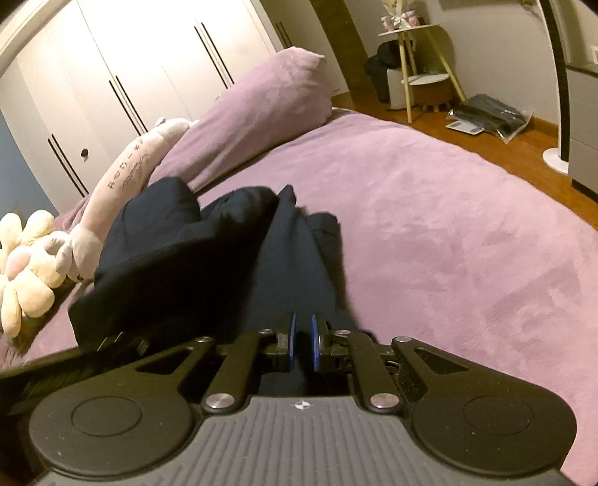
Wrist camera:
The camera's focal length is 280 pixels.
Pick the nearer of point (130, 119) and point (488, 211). point (488, 211)
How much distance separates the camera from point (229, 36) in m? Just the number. 1.63
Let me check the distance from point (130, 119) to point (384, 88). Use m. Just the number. 2.13
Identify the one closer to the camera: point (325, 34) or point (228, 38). point (228, 38)
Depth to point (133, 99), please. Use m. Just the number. 1.69
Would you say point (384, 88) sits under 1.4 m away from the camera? No.
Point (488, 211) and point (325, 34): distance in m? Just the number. 4.00
